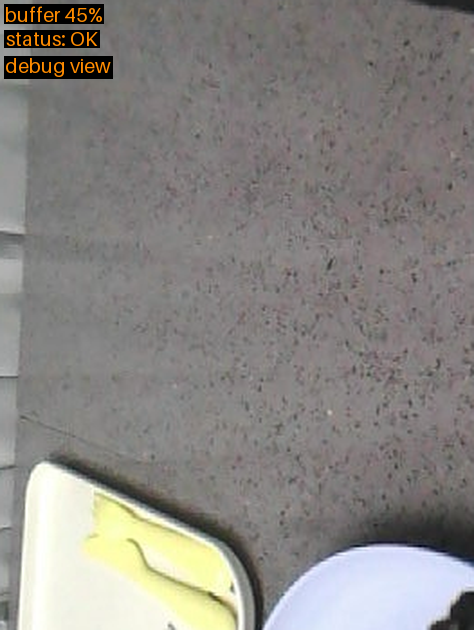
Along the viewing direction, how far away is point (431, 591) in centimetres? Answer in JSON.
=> {"value_cm": 33.5}
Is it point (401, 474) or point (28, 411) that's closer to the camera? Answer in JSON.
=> {"value": "point (401, 474)"}
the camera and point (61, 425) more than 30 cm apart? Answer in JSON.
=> {"value": true}
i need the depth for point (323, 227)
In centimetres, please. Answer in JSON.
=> {"value_cm": 40.6}
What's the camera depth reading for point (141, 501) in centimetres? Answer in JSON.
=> {"value_cm": 53.0}
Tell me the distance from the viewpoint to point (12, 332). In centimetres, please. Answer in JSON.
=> {"value_cm": 68.3}
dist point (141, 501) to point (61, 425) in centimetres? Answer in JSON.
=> {"value_cm": 11.7}
